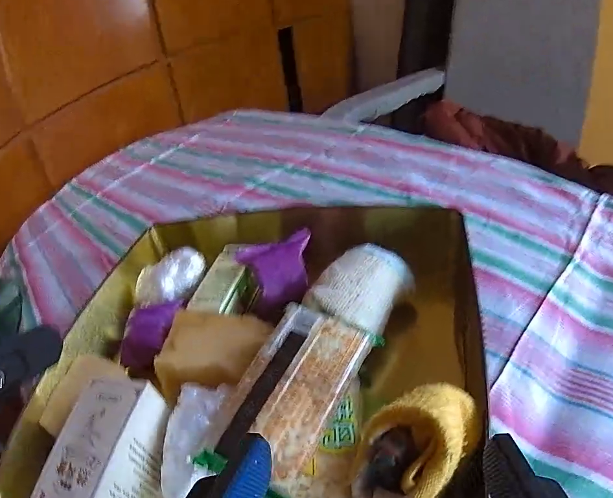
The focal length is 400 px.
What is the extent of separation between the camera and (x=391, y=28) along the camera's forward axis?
1256 mm

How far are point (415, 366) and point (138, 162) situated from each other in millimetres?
665

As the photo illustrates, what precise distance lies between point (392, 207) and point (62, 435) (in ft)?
0.869

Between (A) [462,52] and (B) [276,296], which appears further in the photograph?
(A) [462,52]

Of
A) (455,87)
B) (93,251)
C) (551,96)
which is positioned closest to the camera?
(93,251)

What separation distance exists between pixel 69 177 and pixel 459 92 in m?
0.965

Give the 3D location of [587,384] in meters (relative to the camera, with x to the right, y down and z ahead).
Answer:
(0.173, 0.078, 0.190)

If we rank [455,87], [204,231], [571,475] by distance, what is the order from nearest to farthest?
[571,475] → [204,231] → [455,87]

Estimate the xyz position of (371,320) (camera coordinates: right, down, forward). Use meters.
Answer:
(0.038, 0.042, 0.228)

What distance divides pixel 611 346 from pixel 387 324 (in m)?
0.162

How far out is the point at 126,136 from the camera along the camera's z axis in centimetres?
88.9

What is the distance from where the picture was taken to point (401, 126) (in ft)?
3.014

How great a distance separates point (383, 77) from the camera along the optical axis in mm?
1386

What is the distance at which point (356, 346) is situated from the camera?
0.198m

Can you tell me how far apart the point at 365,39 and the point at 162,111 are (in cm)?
81.8

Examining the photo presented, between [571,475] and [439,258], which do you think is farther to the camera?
[439,258]

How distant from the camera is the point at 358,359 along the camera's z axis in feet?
0.637

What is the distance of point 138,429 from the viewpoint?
177 millimetres

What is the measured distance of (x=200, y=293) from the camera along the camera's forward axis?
0.286 meters

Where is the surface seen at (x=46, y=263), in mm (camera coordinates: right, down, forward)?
(-369, -1, 478)

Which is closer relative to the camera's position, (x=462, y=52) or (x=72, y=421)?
(x=72, y=421)

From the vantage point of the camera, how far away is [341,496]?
151 mm

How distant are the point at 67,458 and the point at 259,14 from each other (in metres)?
1.196
